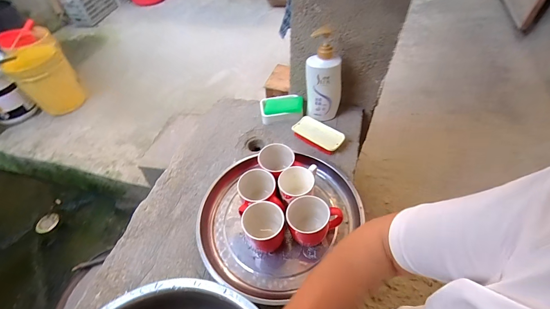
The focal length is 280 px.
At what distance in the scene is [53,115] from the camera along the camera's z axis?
1996 millimetres

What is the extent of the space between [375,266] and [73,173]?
190.0 centimetres

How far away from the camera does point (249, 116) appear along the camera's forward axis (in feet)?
2.71

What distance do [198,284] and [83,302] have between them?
28.9 cm

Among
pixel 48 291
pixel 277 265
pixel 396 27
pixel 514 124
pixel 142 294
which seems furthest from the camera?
pixel 514 124

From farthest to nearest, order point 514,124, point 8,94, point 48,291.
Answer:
point 8,94
point 514,124
point 48,291

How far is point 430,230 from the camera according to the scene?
0.28 meters

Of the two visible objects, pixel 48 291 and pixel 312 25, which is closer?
pixel 312 25

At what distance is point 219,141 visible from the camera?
2.546ft

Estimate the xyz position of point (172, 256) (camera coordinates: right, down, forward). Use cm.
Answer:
(-21.2, 21.2, 57.0)

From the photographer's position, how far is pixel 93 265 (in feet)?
3.44

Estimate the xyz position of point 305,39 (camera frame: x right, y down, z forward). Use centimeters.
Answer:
(7.8, -30.1, 71.8)

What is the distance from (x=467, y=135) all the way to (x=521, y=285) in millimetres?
1807

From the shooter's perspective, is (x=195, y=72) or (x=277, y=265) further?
(x=195, y=72)

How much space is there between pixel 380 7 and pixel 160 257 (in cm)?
73.8

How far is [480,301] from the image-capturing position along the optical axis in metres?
0.20

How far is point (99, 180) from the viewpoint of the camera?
162.5 centimetres

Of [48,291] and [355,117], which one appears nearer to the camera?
[355,117]

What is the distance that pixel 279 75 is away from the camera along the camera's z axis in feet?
4.96

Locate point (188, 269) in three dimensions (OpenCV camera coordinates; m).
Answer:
(-0.172, 0.230, 0.552)

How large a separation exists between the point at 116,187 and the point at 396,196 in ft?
5.14

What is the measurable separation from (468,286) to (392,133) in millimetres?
1543

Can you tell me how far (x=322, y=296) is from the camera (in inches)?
11.80
